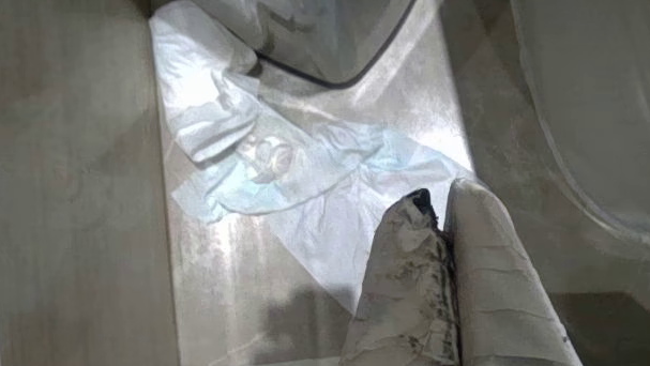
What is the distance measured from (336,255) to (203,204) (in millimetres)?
134

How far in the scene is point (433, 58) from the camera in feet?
2.204

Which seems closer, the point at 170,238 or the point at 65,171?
the point at 65,171

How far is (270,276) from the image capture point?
2.164 ft

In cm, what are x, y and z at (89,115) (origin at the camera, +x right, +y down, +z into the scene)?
(-17.2, -4.9, 54.0)

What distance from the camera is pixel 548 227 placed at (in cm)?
63.8

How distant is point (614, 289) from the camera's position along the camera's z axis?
2.034ft

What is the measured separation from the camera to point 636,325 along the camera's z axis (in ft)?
2.002

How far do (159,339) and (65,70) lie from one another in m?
0.241

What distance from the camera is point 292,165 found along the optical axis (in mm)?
651

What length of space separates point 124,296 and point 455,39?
1.240ft

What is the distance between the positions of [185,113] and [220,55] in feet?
0.202

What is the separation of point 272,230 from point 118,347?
18.6 centimetres

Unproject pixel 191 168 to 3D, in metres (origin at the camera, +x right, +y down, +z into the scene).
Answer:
(-0.122, -0.012, 0.669)

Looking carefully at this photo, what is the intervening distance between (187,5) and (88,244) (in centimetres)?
23.2

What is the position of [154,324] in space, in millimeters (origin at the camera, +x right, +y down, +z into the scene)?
(-145, 123, 608)

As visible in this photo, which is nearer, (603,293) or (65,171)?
(65,171)

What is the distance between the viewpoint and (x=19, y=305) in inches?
16.02

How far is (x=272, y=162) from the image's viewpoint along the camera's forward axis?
653 mm

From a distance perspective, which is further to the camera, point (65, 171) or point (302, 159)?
point (302, 159)

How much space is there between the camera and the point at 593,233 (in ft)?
2.077
